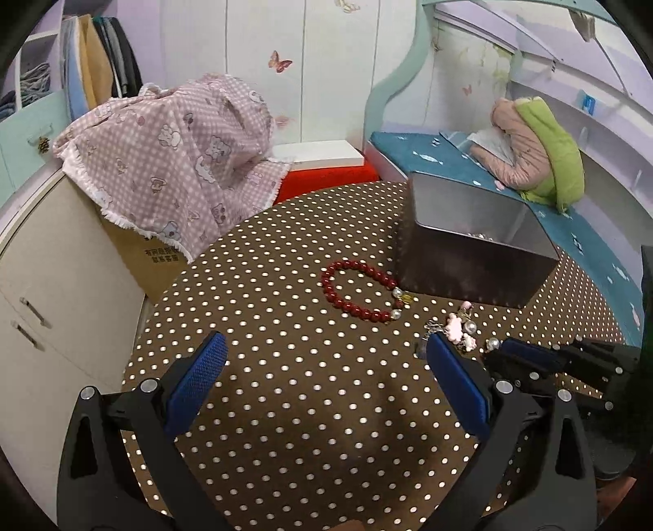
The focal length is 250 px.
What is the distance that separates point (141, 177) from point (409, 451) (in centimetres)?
79.8

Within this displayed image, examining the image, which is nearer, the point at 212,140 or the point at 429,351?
the point at 429,351

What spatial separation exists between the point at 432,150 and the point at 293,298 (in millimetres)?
1367

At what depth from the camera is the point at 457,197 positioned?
22.5cm

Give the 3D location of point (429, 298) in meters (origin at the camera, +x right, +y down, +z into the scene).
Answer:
(0.088, 0.030, 0.200)

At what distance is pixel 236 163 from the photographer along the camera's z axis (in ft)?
2.886

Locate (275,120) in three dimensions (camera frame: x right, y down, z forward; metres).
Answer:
(-0.282, -0.788, 1.203)

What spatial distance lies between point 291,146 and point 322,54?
22.28 inches

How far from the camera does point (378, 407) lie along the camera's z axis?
0.456 feet

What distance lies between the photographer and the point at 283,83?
3.474 ft

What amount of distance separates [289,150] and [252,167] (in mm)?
272

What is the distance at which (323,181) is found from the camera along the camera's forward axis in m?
1.162

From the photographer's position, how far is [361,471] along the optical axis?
10.8 centimetres

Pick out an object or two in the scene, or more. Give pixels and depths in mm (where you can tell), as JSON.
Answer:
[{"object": "bracelet", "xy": [358, 290]}, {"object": "red-and-white box", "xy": [322, 163], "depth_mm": 1150}, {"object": "pink checked cloth", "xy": [171, 163], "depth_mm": 541}, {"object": "cabinet", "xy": [49, 262]}]

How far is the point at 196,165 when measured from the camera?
0.583 m

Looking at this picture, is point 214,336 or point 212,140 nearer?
point 214,336

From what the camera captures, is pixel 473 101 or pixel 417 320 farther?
pixel 473 101

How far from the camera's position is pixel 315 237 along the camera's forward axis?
0.825ft
